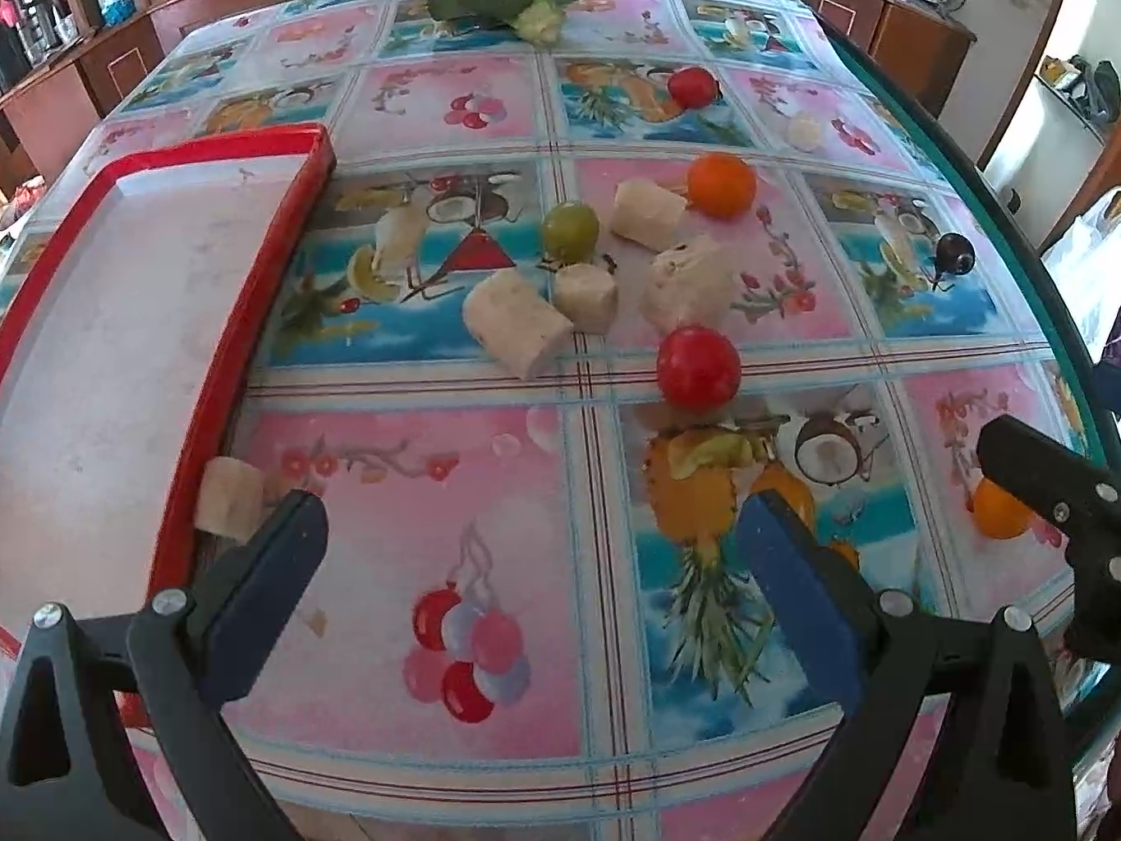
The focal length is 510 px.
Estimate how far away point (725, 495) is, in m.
0.164
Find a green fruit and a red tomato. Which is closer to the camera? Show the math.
Green fruit: pixel (569, 229), depth ≈ 20.8 cm
Red tomato: pixel (696, 359), depth ≈ 16.7 cm
Depths: 16.7 < 20.8
Closer: red tomato
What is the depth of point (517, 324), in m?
0.177
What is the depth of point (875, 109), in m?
0.338
